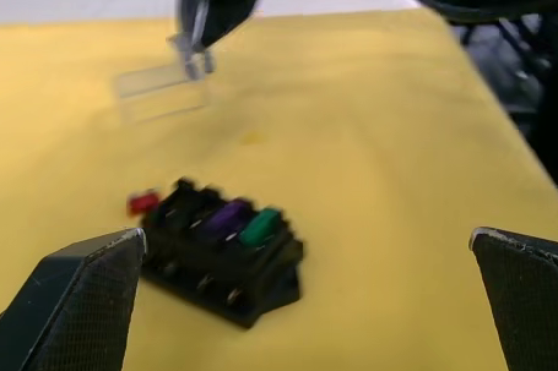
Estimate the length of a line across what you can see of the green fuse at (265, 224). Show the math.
True size ≈ 1.9 cm
Edges: (244, 245), (279, 211)
Size in the image = sqrt((279 - 244)^2 + (245 - 211)^2) = 49 px
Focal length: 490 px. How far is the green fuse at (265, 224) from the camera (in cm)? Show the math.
Distance = focal length * true size / size in the image = 490 * 1.9 / 49 = 19.0 cm
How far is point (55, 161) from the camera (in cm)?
27.8
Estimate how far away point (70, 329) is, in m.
0.066
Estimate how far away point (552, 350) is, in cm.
7.4
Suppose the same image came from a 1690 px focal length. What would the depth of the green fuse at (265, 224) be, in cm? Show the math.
Distance = focal length * true size / size in the image = 1690 * 1.9 / 49 = 65.5 cm
